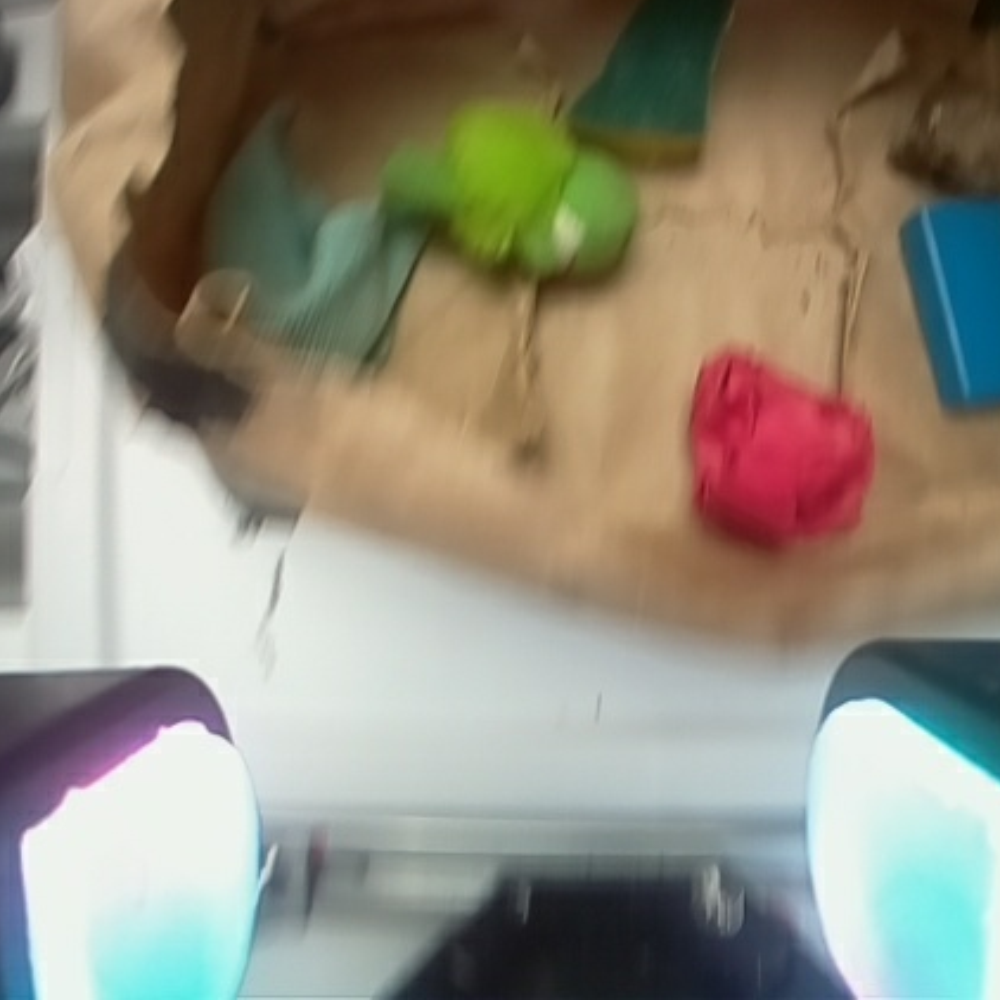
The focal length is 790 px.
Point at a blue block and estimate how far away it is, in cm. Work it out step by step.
Pixel: (970, 302)
Endpoints: (948, 199), (999, 406)
Size in pixels = √((999 − 948)² + (406 − 199)²) = 213 px
Actual size ≈ 6.4 cm
Distance from the camera = focal length × actual size ÷ size in pixels = 790 × 6.4 ÷ 213 = 23.7 cm
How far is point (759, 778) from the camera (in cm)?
22.4
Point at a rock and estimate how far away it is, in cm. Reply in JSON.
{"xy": [956, 133], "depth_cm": 21.8}
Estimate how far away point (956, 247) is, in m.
0.229
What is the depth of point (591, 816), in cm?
22.6
